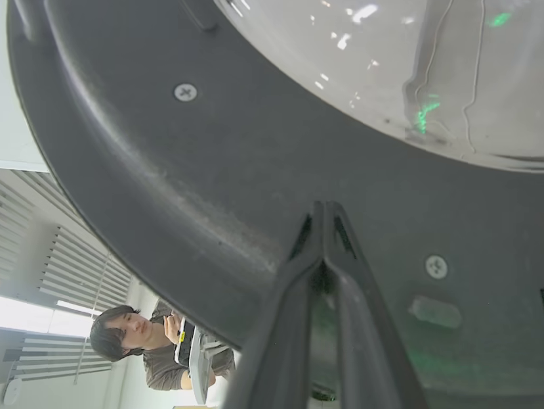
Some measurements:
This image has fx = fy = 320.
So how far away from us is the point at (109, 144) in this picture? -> 13.9 centimetres
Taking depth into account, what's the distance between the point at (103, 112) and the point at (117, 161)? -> 2.1 centimetres
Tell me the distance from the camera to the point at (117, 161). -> 13.8 centimetres
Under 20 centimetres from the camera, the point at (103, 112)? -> yes
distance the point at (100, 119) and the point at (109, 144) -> 1.2 centimetres
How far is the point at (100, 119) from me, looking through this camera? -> 14.0 centimetres
